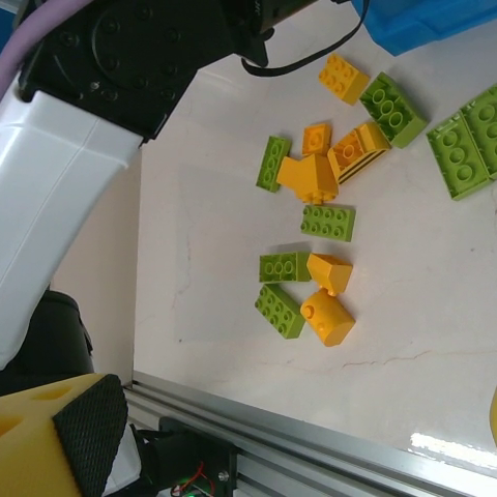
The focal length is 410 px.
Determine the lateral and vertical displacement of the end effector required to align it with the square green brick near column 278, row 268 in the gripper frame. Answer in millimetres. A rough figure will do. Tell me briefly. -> Shift 29 millimeters to the left and 150 millimeters down.
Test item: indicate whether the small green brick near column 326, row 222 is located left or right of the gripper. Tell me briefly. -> From what I can see, right.
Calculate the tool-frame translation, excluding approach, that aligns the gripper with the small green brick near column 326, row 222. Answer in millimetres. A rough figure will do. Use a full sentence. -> Move the gripper 22 millimeters to the right and 90 millimeters down.
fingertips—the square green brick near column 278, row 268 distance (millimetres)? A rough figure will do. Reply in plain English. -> Around 357 millimeters to the square green brick near column 278, row 268.
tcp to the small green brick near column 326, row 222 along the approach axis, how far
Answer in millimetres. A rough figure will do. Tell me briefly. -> I'd say 315 millimeters.
